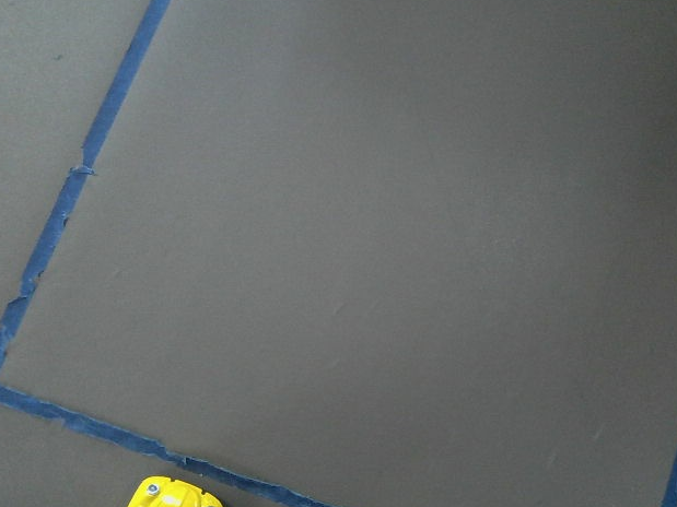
Question: Is point (206, 105) out past 20cm from the camera?
Answer: yes

Question: how far away is point (405, 475) from the camera in this shot
Report lengths in cm. Tell me briefly.
Answer: I'd estimate 28.5cm.

Question: What's the length of the vector from point (614, 198) to point (458, 267)? Report lengths in cm. Tell me briefly.
Answer: My estimate is 11.1cm.

Question: How far is point (233, 431) located from point (565, 495)? Report lengths in cm. Tell me briefly.
Answer: approx 19.6cm

